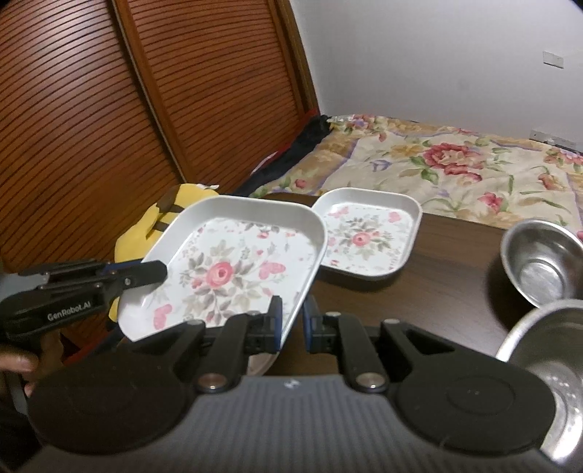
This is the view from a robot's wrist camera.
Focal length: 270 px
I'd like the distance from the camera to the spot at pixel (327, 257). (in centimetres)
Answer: 32.0
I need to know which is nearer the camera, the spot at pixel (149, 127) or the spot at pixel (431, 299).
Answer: spot at pixel (431, 299)
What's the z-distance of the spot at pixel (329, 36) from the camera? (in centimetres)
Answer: 148.8
